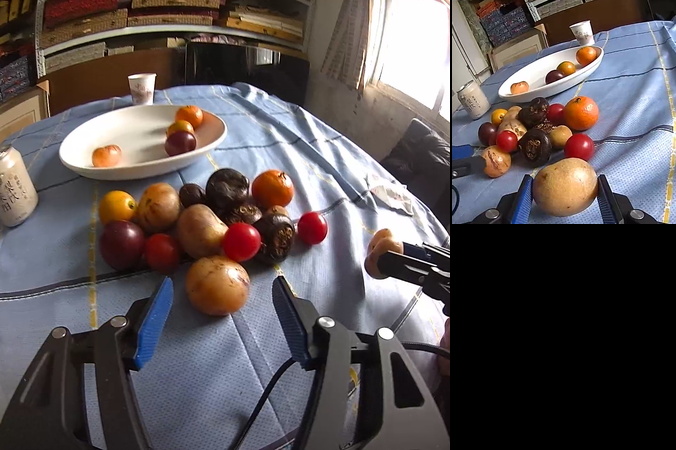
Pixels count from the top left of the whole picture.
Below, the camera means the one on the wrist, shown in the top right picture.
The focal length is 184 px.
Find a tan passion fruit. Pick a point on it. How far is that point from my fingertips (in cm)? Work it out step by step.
Where the fingertips would meet: at (567, 183), depth ≈ 12.9 cm
Tan passion fruit: at (565, 187), depth ≈ 10.7 cm
Forward = object depth − fingertip depth = 10.7 − 12.9 = -2.2 cm
Right of the fingertips ≈ -0.1 cm
Down from the fingertips ≈ -0.4 cm
Distance = √(forward² + right² + down²) = √((-2.2)² + (-0.1)² + (-0.4)²) = 2.2 cm
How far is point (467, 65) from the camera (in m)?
1.473
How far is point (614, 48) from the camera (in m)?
0.465
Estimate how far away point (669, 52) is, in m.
0.319
